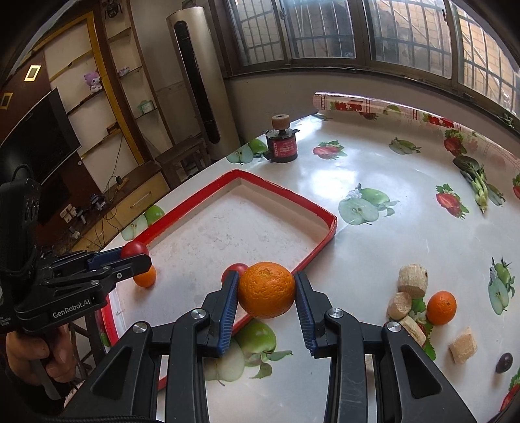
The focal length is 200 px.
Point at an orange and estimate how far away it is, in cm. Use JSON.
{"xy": [266, 290], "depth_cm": 10.0}
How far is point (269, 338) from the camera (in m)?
0.172
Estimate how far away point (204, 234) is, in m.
0.281
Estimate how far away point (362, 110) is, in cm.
39.8
